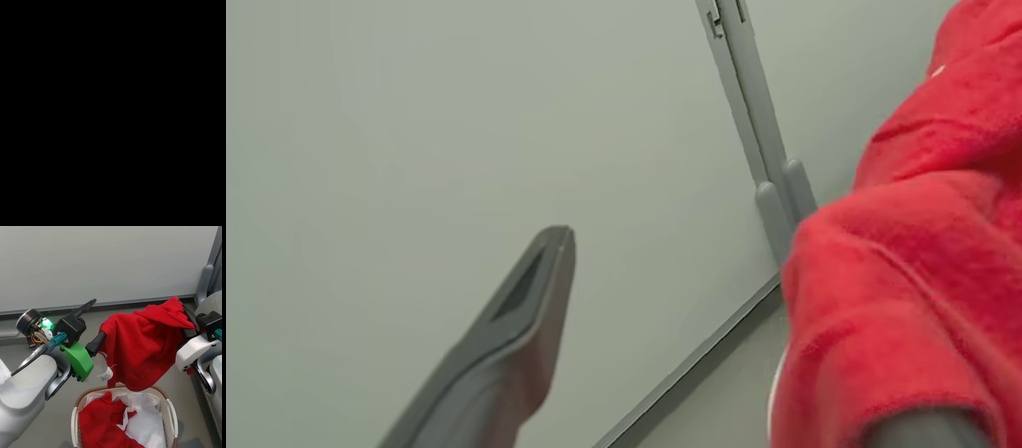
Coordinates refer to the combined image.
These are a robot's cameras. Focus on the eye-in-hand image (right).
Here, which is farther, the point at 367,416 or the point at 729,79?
the point at 729,79

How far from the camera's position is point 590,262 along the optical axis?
2.460ft

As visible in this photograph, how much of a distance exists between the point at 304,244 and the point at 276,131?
0.11 metres

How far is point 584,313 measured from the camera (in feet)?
2.51

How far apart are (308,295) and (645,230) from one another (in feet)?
1.34

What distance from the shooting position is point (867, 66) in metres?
0.98

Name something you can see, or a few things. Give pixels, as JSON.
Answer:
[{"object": "garment", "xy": [973, 303]}]

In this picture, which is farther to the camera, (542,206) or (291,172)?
(542,206)

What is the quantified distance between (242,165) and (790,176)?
2.382 feet

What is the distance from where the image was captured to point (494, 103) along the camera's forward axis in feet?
2.12

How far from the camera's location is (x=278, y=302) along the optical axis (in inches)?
22.35

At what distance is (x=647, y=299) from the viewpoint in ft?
2.69

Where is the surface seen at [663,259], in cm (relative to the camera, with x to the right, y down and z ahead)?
(5.9, 5.0, 82.0)

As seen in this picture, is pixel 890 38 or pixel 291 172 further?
pixel 890 38

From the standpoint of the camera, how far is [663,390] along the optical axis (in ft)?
2.90

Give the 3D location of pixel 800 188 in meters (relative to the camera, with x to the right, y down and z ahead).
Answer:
(0.295, -0.062, 0.936)

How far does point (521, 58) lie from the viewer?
0.65 m

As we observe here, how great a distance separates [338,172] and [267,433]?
27.6 centimetres
